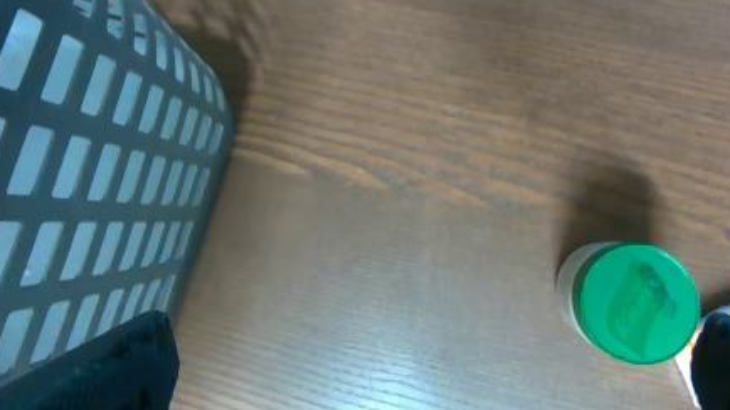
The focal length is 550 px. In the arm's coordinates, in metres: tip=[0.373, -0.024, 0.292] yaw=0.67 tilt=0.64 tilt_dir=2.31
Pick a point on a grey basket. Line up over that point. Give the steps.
Grey basket: pixel (61, 126)
Where the gripper would land: (446, 276)
Error right in the image ~ -0.145 m
Error up in the image ~ 0.061 m
Image right, in the arm's axes = (cos(yaw), sin(yaw)) = (cos(0.67), sin(0.67)) = (0.784, 0.621)
Image up, in the arm's axes = (-sin(yaw), cos(yaw)) = (-0.621, 0.784)
Move = error right * image right + error up * image up = -0.145 * (0.784, 0.621) + 0.061 * (-0.621, 0.784) = (-0.152, -0.042) m
Goal = tip + move = (0.373, -0.024) + (-0.152, -0.042) = (0.221, -0.066) m
Distance to move = sqrt((-0.152)**2 + (-0.042)**2) = 0.158 m
Lined up before the move (within 0.02 m)? 0.158 >= 0.02, so no
